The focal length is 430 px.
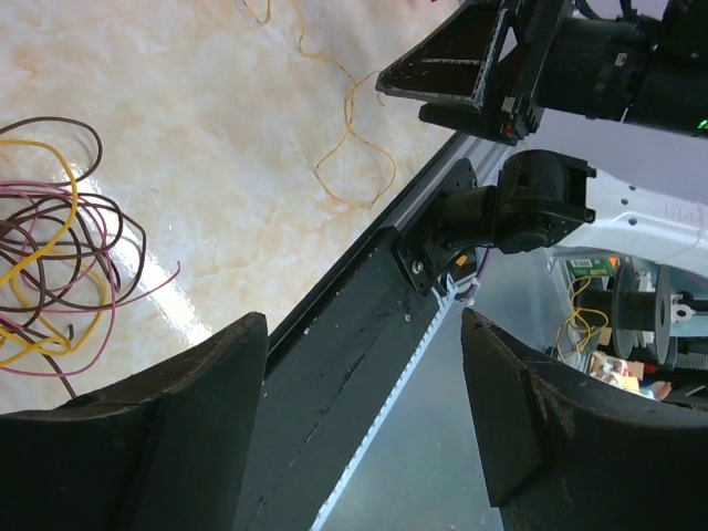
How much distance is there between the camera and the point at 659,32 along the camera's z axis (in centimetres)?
23.9

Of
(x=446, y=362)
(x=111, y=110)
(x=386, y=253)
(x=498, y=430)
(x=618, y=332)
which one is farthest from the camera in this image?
(x=618, y=332)

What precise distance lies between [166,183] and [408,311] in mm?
258

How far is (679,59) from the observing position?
0.240 m

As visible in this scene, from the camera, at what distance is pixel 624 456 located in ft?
0.179

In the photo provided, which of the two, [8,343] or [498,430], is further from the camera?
[8,343]

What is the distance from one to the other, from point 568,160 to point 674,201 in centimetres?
9.8

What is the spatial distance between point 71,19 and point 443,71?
0.212m

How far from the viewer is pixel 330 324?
358 millimetres

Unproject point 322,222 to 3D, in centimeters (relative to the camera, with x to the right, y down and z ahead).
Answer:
(-3.1, -3.6, 36.1)

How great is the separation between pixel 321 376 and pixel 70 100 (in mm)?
245

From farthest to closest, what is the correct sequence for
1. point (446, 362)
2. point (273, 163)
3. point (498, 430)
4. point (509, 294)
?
1. point (509, 294)
2. point (446, 362)
3. point (273, 163)
4. point (498, 430)

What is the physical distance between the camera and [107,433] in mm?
58

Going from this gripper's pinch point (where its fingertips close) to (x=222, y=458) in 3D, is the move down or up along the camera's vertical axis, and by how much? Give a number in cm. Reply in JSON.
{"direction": "down", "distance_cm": 2.7}

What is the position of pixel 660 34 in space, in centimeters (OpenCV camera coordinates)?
(16.7, -12.8, 23.7)

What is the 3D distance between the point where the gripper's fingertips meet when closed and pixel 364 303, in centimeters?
24.1

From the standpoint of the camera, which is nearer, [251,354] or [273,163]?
[251,354]

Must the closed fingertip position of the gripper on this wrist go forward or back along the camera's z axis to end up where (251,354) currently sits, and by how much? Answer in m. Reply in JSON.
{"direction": "back", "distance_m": 0.022}

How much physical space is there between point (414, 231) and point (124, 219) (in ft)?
0.896

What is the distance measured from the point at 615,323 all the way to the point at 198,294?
81.9 cm

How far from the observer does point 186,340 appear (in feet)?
0.876

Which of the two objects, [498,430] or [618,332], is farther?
[618,332]

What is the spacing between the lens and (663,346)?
2.861ft

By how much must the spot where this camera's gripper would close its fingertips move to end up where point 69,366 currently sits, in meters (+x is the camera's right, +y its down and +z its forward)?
(-0.150, 0.032, 0.070)

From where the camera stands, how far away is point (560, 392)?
0.257ft

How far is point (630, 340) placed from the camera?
0.900m

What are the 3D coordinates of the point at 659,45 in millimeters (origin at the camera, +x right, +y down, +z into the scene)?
(171, -126, 244)
